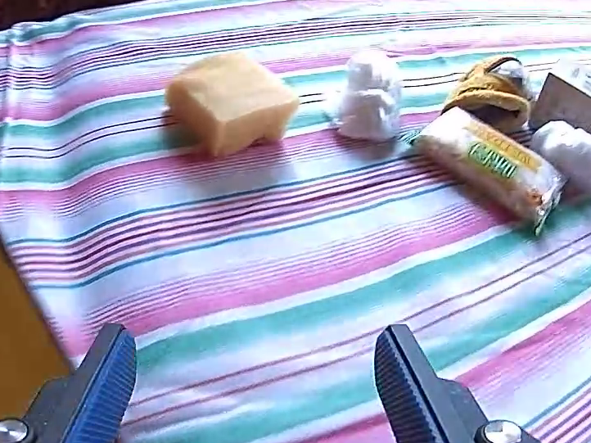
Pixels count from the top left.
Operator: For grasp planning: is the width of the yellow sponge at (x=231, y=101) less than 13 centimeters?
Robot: yes
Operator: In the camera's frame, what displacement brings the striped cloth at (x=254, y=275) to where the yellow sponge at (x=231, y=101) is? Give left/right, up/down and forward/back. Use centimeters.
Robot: left 1.3 centimeters, up 9.5 centimeters, forward 3.9 centimeters
